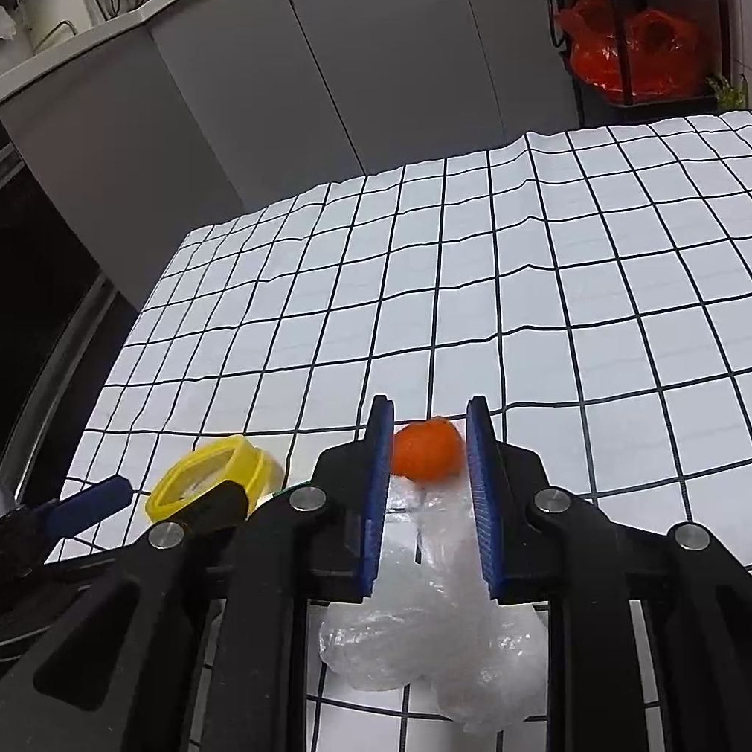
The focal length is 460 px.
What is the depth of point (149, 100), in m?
0.799
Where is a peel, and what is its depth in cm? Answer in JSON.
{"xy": [425, 450], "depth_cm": 18.6}
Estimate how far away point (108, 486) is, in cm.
18.7
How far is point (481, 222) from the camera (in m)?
0.322
